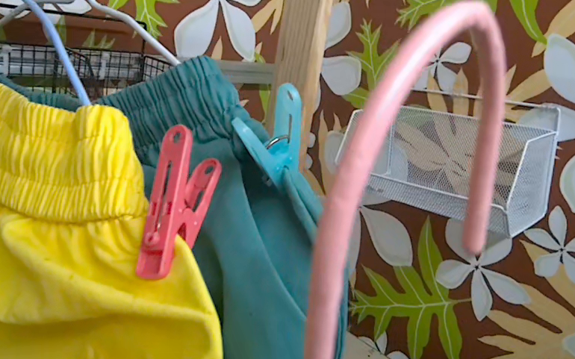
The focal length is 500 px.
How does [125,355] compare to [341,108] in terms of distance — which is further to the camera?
[341,108]

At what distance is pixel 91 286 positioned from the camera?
0.623 feet

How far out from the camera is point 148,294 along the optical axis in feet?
0.620

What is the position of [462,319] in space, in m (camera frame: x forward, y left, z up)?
(0.803, -0.276, -0.203)

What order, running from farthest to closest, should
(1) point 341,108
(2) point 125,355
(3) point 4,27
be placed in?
(1) point 341,108, (3) point 4,27, (2) point 125,355

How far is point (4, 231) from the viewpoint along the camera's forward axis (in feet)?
0.726

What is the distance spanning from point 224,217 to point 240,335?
0.151 feet

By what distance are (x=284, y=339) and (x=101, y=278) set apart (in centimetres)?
7.6

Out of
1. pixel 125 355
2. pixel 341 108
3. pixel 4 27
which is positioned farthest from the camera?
pixel 341 108

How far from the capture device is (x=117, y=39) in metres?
0.661

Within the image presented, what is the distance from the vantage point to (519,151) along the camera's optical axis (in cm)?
70.6

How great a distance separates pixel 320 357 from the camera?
0.225 ft

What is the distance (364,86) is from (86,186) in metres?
0.721

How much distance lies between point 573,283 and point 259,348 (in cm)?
61.8

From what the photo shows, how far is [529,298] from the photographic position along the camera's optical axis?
72.6 cm

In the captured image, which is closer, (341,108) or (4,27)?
(4,27)

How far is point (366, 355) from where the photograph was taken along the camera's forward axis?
2.707ft

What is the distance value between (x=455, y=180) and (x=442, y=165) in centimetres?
3.2

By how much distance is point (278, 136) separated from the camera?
223mm

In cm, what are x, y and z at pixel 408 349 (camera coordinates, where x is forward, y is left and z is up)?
(88.4, -20.8, -27.0)

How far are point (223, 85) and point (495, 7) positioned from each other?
59.7 cm

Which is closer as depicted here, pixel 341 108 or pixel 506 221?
pixel 506 221

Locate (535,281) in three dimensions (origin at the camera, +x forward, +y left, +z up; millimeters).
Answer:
(716, -352, -132)
